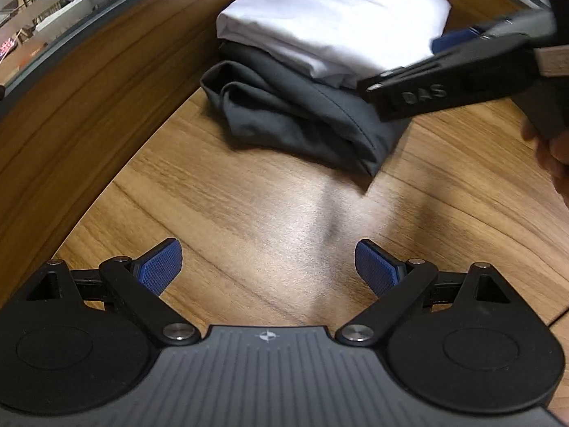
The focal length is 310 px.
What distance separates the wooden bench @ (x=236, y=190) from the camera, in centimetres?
Close to 28.0 centimetres.
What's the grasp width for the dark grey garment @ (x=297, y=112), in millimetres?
I'd say 78 millimetres.
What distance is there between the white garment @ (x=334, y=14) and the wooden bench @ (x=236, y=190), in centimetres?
I'd say 21.1 centimetres.
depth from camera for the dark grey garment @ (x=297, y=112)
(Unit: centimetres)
Around 28.5 centimetres.
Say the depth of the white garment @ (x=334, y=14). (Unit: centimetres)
29.4 centimetres or so.
